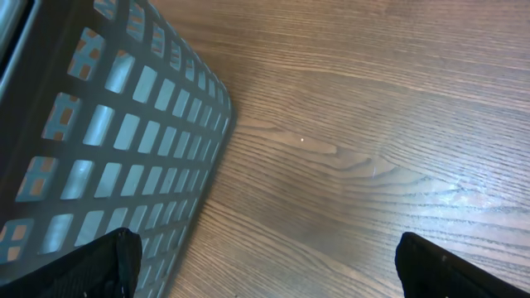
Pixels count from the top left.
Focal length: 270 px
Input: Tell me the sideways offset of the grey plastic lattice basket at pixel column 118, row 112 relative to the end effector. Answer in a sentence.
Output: The off-center distance of the grey plastic lattice basket at pixel column 118, row 112 from the gripper centerline is 97 millimetres to the left.
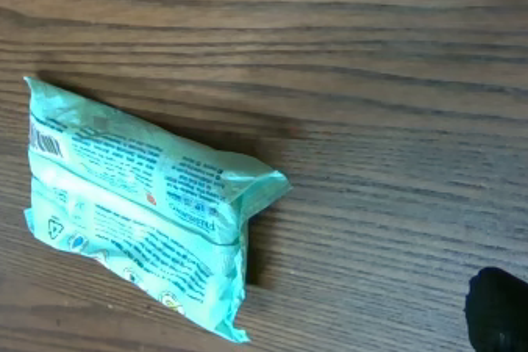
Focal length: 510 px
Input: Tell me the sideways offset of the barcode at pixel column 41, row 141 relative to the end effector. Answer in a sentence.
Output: The off-center distance of the barcode at pixel column 41, row 141 from the gripper centerline is 79 millimetres to the left.
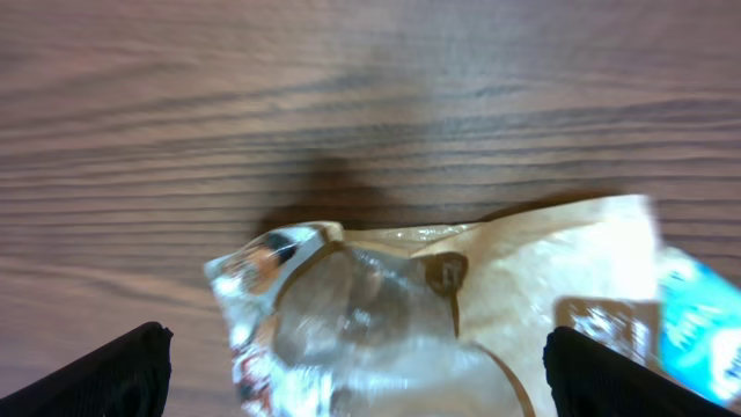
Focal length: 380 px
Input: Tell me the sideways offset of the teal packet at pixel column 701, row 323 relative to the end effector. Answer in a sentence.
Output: The off-center distance of the teal packet at pixel column 701, row 323 from the gripper centerline is 153 millimetres to the right.
